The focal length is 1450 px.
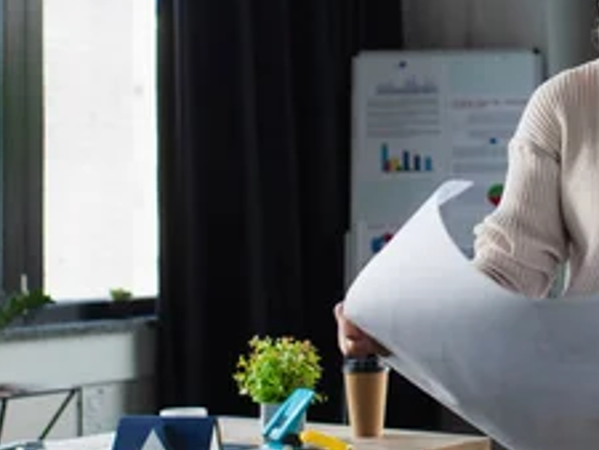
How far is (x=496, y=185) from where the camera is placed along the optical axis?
4.88m

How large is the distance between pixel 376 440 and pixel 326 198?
239 cm

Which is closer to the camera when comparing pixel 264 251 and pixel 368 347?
pixel 368 347

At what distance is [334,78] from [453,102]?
0.43 metres

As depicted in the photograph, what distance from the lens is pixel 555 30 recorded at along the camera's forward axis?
499 cm

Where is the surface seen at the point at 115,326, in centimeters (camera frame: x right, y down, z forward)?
(-53, 29, 436)

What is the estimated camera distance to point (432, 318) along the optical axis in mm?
1025

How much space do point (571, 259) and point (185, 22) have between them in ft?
9.78

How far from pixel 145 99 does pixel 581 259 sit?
124 inches

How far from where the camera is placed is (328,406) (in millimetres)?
4882

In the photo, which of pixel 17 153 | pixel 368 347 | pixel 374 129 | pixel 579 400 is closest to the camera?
pixel 579 400

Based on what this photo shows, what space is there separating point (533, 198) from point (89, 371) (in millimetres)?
2790

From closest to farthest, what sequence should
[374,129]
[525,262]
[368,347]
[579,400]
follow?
[579,400] < [368,347] < [525,262] < [374,129]

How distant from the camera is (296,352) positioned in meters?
2.68

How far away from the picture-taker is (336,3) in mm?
5050

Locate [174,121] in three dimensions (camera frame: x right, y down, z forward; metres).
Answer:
(-0.38, -0.32, 4.53)

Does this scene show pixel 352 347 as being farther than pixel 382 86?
No

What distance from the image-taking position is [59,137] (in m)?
4.41

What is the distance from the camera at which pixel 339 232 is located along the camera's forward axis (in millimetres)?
5013

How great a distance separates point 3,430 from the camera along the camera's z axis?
3.94m

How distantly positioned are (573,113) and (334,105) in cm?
333

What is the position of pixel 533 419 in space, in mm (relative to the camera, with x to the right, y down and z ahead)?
(166, 138, 1030)

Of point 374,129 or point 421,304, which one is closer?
point 421,304
